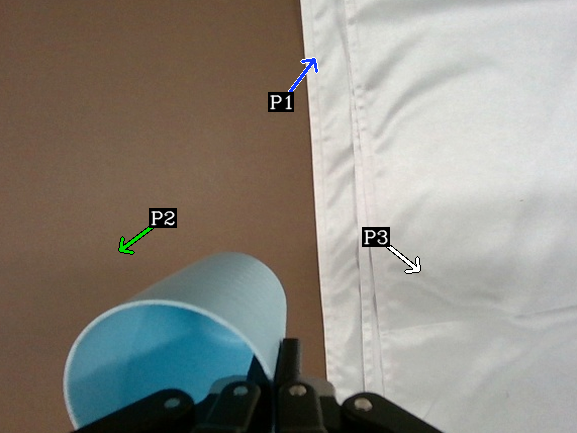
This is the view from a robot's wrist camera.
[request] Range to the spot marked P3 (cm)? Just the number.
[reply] 41.2
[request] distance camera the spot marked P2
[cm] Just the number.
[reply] 44.0
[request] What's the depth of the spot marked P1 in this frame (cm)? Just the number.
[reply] 40.9
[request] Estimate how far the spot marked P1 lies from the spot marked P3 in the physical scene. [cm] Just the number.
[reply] 24.8
